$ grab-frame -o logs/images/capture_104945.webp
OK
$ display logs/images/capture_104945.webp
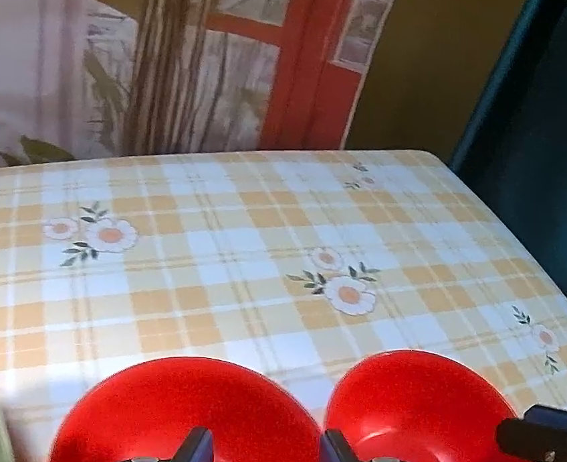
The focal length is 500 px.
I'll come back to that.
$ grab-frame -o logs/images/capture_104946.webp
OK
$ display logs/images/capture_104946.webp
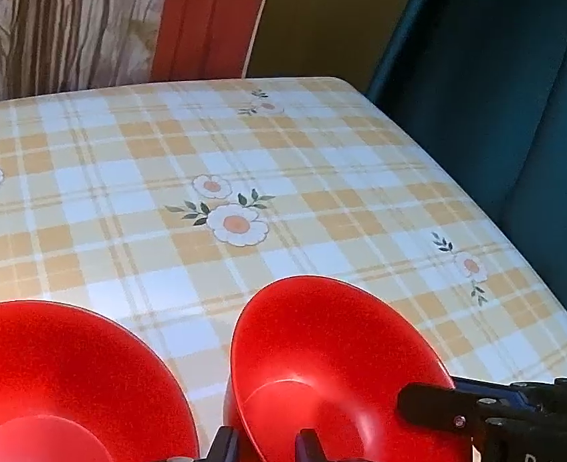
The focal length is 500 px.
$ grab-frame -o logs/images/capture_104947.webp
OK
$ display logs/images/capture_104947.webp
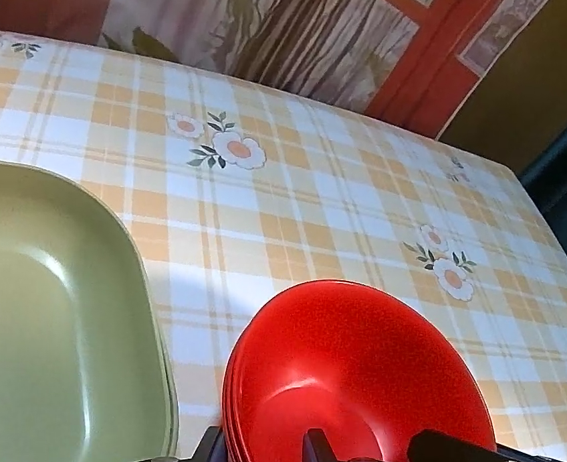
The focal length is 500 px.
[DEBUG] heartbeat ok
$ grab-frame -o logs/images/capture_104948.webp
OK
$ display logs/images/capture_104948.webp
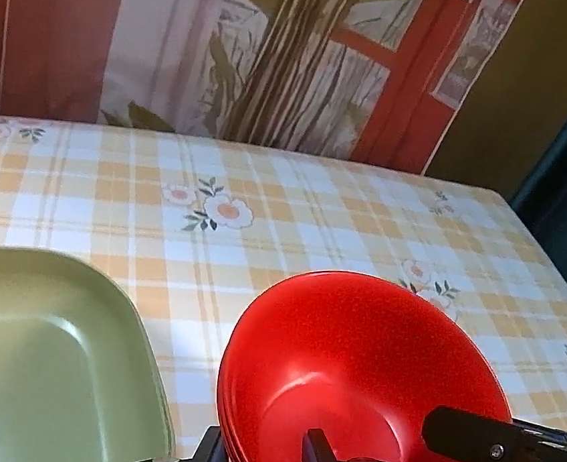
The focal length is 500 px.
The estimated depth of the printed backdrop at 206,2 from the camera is 45 centimeters.
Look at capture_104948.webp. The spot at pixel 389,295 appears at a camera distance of 21 centimeters.
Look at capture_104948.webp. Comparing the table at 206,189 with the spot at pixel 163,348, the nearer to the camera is the spot at pixel 163,348.
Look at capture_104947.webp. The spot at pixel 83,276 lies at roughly 19 centimeters from the camera.
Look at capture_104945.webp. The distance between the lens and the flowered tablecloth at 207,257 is 36 centimeters.
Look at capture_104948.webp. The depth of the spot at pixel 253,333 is 18 centimeters.
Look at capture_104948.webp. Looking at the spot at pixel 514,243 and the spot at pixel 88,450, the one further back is the spot at pixel 514,243.
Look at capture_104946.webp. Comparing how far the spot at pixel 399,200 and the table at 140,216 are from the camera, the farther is the spot at pixel 399,200.
